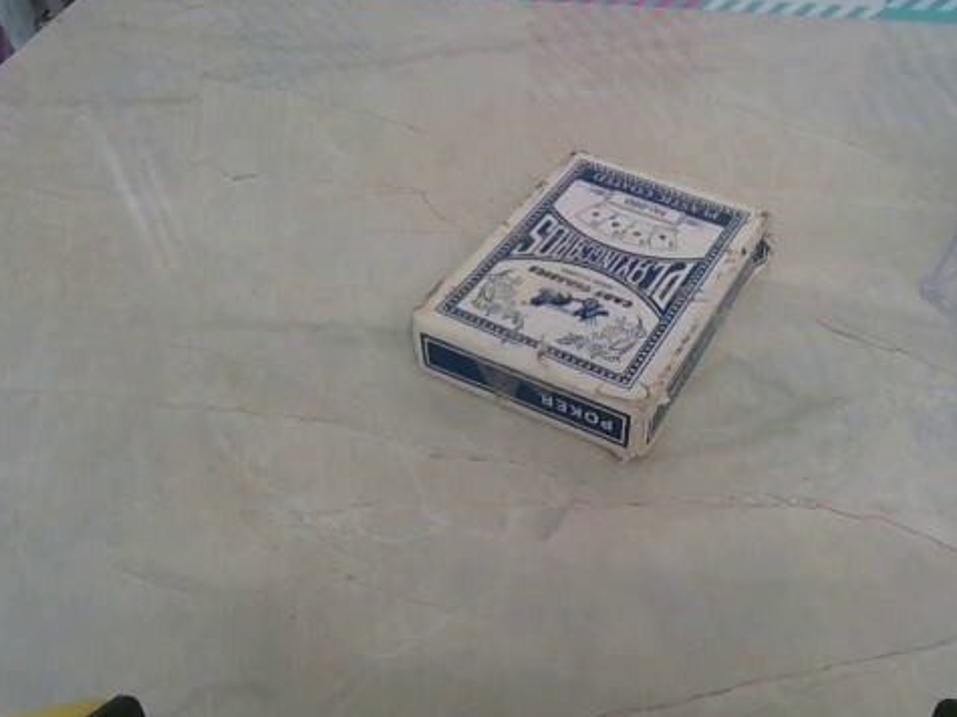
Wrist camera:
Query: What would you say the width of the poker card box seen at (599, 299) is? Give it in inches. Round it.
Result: 3 in
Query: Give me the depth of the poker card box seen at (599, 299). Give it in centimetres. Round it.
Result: 20 cm
